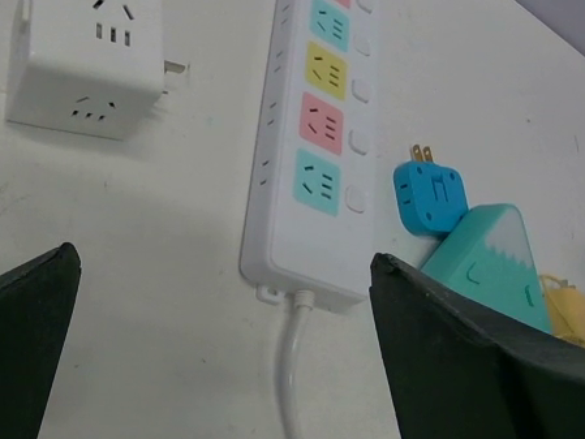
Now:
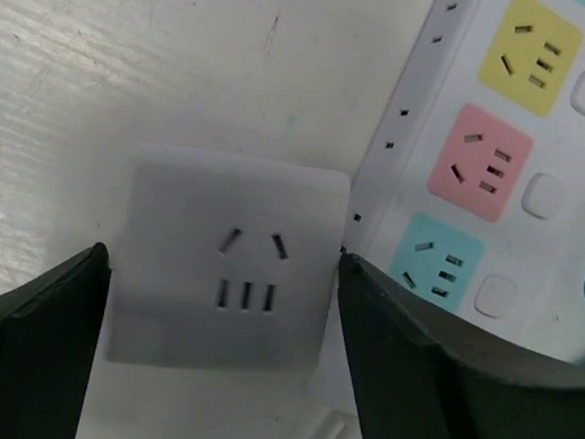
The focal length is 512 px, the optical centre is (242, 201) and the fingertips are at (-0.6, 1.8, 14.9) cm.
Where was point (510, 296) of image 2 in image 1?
[363, 199]
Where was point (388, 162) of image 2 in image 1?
[274, 130]
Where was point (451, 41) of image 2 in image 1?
[286, 64]
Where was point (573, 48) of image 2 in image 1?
[344, 69]
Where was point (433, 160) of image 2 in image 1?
[298, 121]
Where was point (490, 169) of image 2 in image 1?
[327, 127]
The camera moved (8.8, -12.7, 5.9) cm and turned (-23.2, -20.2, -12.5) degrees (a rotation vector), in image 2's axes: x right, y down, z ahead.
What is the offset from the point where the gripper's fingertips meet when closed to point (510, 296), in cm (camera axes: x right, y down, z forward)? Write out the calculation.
In image 1: (363, 199)
Lens distortion: small
With the camera's turn undone = (363, 199) rotated by (23.2, 20.2, 12.5) degrees = (627, 17)
Parallax in y = 17 - 296 = -279 px
Pixels from centre = 17 - 201 = -184 px
Depth = (focal length * move down - pixels from centre * move ahead) / parallax = (512 * (-12.7) - (-184) * 5.9) / (-279) = (-6502.4 - (-1085.6)) / (-279) = -5416.8 / (-279) = 19.4 cm
Right of the camera = (x - centre x) * depth / focal length = (510 - 242) * 19.4 / 512 = 10.2 cm
Down from the camera = (y - centre y) * depth / focal length = (296 - 201) * 19.4 / 512 = 3.6 cm
Offset = (right, down, depth) - fingertips = (10.2, 3.6, 19.4) - (-0.6, 1.8, 14.9) = (10.8, 1.8, 4.5) cm
Between the fingers? no
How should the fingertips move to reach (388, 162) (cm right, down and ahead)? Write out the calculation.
In image 1: (274, 130)
Lens distortion: small
With the camera's turn undone = (274, 130) rotated by (23.2, 20.2, 12.5) degrees = (538, -95)
Parallax in y = -95 - 162 = -257 px
Pixels from centre = -95 - 201 = -296 px
Depth = (focal length * move down - pixels from centre * move ahead) / parallax = (512 * (-12.7) - (-296) * 5.9) / (-257) = (-6502.4 - (-1746.4)) / (-257) = -4756 / (-257) = 18.5 cm
Right of the camera = (x - centre x) * depth / focal length = (388 - 242) * 18.5 / 512 = 5.3 cm
Down from the camera = (y - centre y) * depth / focal length = (162 - 201) * 18.5 / 512 = -1.4 cm
Offset = (right, down, depth) - fingertips = (5.3, -1.4, 18.5) - (-0.6, 1.8, 14.9) = (5.9, -3.2, 3.6) cm
Between the fingers? no
